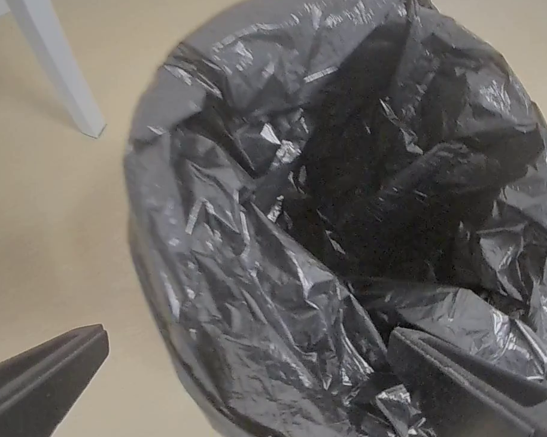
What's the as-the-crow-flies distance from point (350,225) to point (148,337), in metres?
0.229 metres
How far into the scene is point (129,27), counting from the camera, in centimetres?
40.4 centimetres
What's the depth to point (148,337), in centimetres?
30.0 centimetres
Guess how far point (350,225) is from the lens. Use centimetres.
25.2 centimetres
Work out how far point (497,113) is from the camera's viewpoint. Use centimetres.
14.9 centimetres
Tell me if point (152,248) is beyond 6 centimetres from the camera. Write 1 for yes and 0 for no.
1
